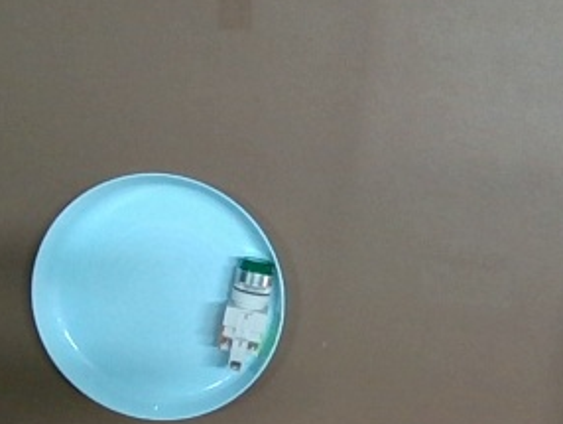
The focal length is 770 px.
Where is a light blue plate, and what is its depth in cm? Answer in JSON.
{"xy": [134, 263], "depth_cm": 56.8}
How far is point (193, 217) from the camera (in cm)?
56.1
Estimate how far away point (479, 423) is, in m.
0.602
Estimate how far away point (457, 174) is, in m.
0.563
